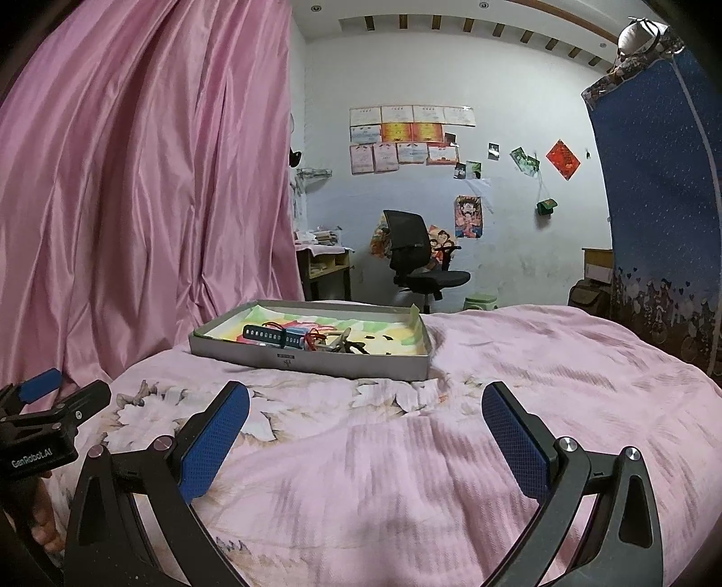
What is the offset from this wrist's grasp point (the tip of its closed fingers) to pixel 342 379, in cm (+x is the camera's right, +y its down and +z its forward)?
(-2.5, 5.2, 19.1)

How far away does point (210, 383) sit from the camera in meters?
0.245

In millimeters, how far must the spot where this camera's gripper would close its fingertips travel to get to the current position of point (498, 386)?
62

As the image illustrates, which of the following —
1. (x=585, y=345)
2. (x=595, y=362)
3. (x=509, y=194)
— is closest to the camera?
(x=595, y=362)

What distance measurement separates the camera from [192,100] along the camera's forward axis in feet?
1.874

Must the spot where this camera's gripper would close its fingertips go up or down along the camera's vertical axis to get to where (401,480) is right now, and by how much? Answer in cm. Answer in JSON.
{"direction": "down", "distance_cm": 7.3}

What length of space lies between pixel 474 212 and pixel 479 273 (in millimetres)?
522

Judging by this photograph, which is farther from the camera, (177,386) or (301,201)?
(301,201)

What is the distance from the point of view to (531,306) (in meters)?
0.662

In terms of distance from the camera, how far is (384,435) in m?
0.195

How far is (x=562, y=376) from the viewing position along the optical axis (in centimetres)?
29.2

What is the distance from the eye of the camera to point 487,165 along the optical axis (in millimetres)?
2017

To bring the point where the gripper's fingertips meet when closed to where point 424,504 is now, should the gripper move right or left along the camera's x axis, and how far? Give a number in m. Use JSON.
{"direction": "right", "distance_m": 0.034}

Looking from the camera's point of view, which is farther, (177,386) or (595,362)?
(595,362)

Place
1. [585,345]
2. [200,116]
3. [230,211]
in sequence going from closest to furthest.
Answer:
1. [585,345]
2. [200,116]
3. [230,211]

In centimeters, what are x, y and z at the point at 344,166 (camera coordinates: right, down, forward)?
(-15.7, -119.9, 219.6)

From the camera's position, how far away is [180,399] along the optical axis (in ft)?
0.650

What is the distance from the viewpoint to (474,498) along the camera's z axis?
0.120 meters

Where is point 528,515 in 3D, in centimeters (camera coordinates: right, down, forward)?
(9.0, 11.4, 9.7)

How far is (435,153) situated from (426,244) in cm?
84.2

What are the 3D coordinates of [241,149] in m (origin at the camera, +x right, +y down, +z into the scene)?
(-0.580, -0.739, 1.082)

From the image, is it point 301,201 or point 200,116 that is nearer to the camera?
point 200,116

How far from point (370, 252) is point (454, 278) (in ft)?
2.588

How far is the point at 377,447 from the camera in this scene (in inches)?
7.16

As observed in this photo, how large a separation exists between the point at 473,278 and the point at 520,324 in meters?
1.813

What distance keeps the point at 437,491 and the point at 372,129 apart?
257.2 centimetres

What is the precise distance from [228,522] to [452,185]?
244.2 centimetres
